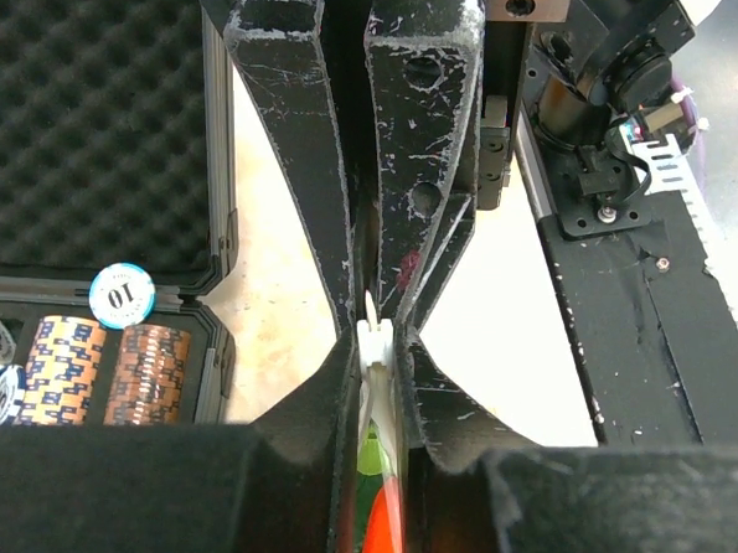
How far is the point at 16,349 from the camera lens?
0.323 metres

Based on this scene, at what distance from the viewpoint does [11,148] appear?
33.1cm

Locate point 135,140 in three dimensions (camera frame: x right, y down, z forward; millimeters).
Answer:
(-142, -83, 327)

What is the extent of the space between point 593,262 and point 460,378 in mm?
133

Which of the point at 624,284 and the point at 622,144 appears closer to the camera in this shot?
the point at 624,284

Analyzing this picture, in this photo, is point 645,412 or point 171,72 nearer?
point 171,72

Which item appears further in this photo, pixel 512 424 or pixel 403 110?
pixel 512 424

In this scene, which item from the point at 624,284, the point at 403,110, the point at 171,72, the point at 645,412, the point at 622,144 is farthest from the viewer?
the point at 622,144

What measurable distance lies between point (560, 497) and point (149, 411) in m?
0.303

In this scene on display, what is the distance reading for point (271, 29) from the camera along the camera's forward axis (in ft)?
0.349

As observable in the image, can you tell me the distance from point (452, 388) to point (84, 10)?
1.044 feet

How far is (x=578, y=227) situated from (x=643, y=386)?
0.120 meters

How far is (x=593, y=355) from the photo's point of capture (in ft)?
1.208

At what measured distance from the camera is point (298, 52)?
0.354 ft

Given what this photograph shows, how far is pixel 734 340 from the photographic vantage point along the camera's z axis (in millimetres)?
367

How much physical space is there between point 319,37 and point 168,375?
25.1 centimetres

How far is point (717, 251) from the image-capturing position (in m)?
0.390

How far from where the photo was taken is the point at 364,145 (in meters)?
0.133

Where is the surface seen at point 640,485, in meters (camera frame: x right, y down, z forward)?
(0.017, 0.013, 0.032)

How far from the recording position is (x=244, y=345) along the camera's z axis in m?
0.376

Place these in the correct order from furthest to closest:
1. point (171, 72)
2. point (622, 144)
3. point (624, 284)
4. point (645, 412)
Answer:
point (622, 144) > point (624, 284) > point (645, 412) > point (171, 72)

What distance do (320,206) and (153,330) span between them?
0.702 feet

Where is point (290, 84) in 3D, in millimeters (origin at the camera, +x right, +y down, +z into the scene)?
(-17, -41, 115)
